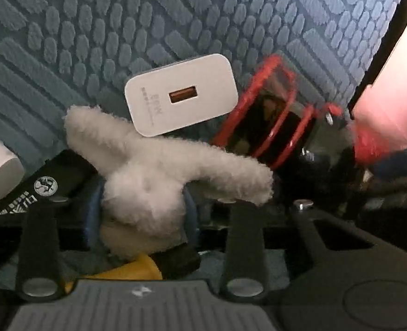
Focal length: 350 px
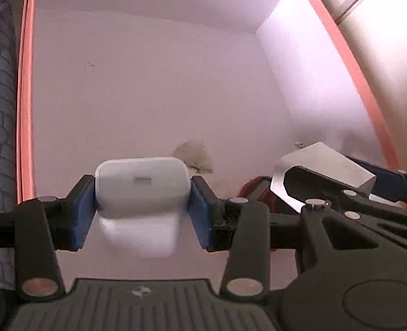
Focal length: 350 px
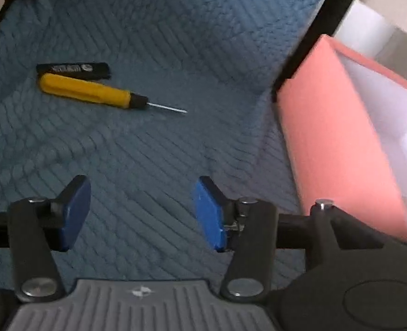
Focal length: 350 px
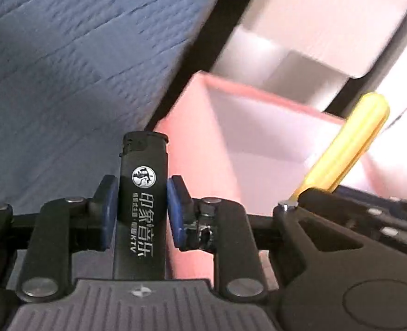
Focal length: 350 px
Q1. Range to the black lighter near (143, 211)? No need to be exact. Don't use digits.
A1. thirteen centimetres

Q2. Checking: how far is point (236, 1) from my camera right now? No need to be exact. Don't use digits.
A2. thirty-eight centimetres

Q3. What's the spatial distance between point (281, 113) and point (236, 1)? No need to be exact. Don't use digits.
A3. nineteen centimetres

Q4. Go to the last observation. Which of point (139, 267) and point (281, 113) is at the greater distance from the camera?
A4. point (281, 113)

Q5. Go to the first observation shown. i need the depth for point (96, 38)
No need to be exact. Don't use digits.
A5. sixteen centimetres

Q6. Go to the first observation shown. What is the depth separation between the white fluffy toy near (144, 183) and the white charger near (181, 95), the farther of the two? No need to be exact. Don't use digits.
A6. three centimetres

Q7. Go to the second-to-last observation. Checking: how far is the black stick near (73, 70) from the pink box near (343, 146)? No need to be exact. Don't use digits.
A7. thirty-one centimetres

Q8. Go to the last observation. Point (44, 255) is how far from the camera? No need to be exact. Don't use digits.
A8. seven centimetres

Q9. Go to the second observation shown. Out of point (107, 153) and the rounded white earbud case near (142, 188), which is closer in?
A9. the rounded white earbud case near (142, 188)

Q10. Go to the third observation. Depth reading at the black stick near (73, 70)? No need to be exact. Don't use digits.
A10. thirty-six centimetres

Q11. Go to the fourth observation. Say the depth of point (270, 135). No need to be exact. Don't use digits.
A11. fifty-four centimetres

